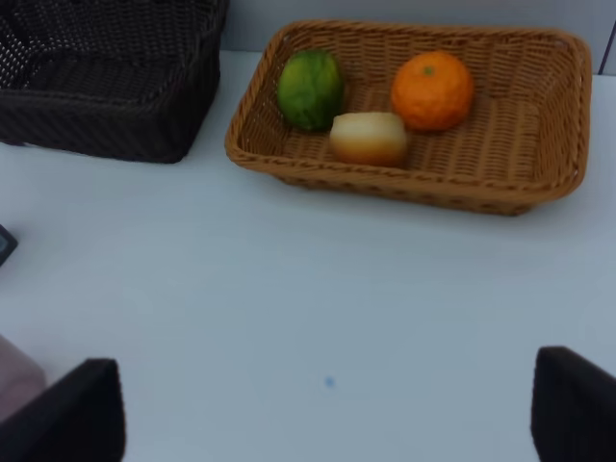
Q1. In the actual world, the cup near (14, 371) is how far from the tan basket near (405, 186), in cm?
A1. 32.4 cm

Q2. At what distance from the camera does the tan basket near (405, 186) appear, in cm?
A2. 45.6 cm

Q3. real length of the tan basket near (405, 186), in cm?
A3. 29.7 cm

